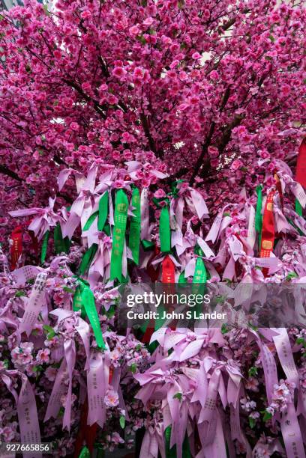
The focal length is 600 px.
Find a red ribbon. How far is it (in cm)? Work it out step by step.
Position in the image: (268, 230)
Edges: (265, 276), (271, 191)
Size in the image = sqrt((271 - 265)^2 + (276 - 191)^2) = 85 px
Real size ≈ 23.4 cm
Distance = focal length * real size / size in the image = 600 * 23.4 / 85 = 165.2 cm
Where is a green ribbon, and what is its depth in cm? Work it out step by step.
Position in the image: (118, 235)
Edges: (114, 279), (122, 189)
Size in the image = sqrt((122 - 114)^2 + (279 - 189)^2) = 90 px
Real size ≈ 23.9 cm
Distance = focal length * real size / size in the image = 600 * 23.9 / 90 = 159.3 cm
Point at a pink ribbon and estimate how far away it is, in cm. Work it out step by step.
Position in the image: (28, 417)
Edges: (24, 374), (32, 457)
Size in the image = sqrt((32 - 24)^2 + (457 - 374)^2) = 83 px
Real size ≈ 19.7 cm
Distance = focal length * real size / size in the image = 600 * 19.7 / 83 = 142.4 cm
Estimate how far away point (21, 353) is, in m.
1.374
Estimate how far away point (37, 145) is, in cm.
194.4
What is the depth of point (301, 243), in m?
1.630
